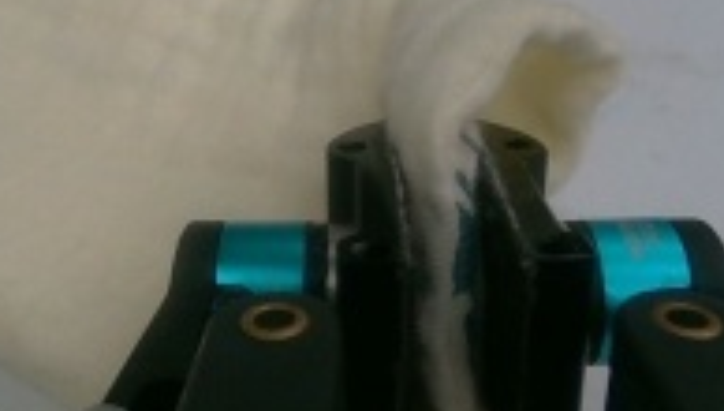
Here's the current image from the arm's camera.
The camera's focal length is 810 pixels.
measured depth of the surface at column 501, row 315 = 9 cm
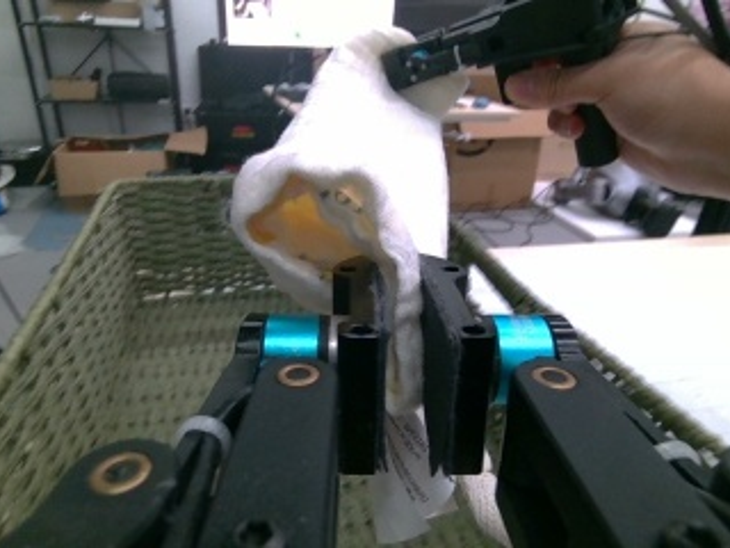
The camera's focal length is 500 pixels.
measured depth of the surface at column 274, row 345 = 8 cm
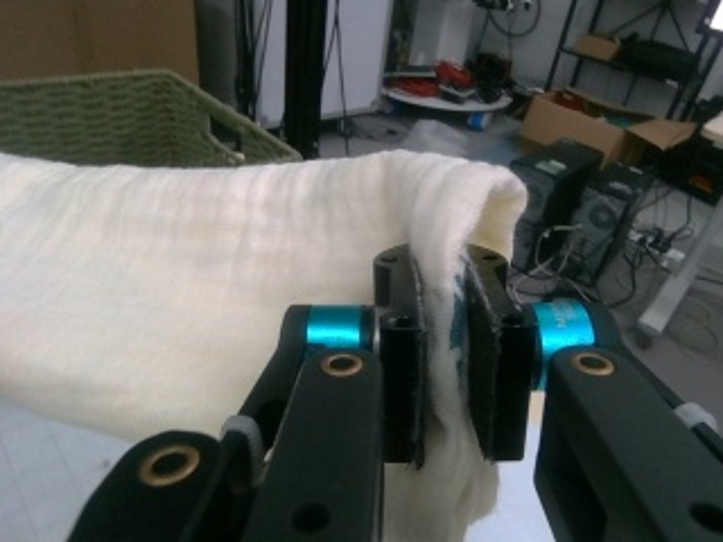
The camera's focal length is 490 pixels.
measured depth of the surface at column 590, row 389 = 6 cm
